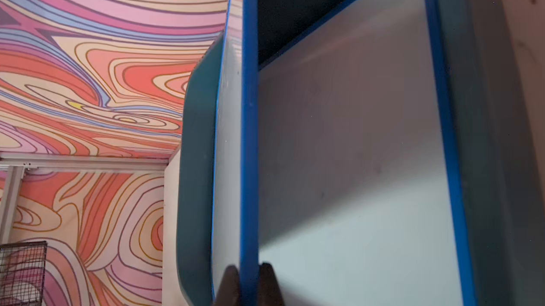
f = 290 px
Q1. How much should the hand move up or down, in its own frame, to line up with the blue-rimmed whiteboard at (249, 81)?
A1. 5.3 centimetres up

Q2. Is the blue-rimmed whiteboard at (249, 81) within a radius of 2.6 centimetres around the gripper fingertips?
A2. no

